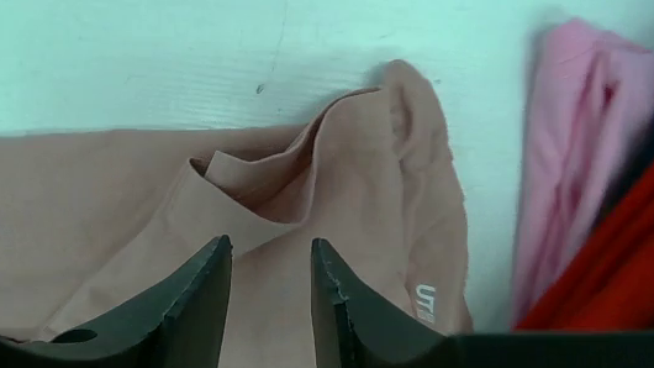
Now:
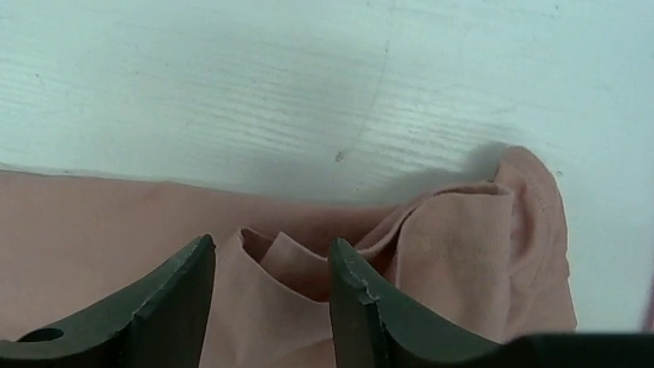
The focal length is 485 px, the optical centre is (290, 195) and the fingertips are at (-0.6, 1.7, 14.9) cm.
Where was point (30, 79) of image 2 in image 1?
out of view
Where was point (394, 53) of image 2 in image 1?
out of view
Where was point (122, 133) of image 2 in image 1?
[74, 93]
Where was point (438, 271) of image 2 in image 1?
[344, 165]
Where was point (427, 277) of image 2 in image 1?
[336, 171]
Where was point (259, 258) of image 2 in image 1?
[203, 173]
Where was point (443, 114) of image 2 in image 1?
[339, 43]
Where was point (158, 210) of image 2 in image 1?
[114, 153]
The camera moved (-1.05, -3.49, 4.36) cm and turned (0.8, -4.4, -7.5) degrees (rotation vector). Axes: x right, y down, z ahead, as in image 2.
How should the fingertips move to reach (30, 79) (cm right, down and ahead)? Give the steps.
In image 1: out of view, so can't triangulate
Estimated depth ≈ 21.0 cm
Right of the camera ≈ -11.4 cm
Down from the camera ≈ -5.1 cm
Offset = (right, down, depth) - fingertips = (-11.4, -5.1, 21.0) - (-0.6, 1.7, 14.9) = (-10.8, -6.8, 6.1) cm
Between the fingers? no
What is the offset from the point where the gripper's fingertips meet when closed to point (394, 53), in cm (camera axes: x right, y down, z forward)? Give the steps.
In image 1: out of view, so can't triangulate
Estimated depth ≈ 19.8 cm
Right of the camera = (x - centre x) × depth / focal length = (394 - 290) × 19.8 / 485 = 4.2 cm
Down from the camera = (y - centre y) × depth / focal length = (53 - 195) × 19.8 / 485 = -5.8 cm
Offset = (right, down, depth) - fingertips = (4.2, -5.8, 19.8) - (-0.6, 1.7, 14.9) = (4.8, -7.5, 4.9) cm
Between the fingers? no
